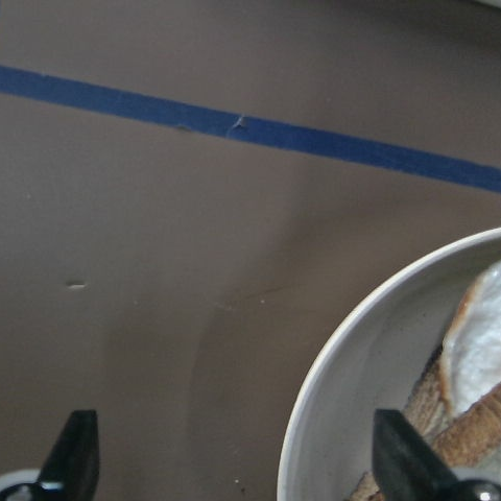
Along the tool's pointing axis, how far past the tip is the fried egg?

Approximately 1.0 inches.

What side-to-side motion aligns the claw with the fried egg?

Right by 3.8 inches.

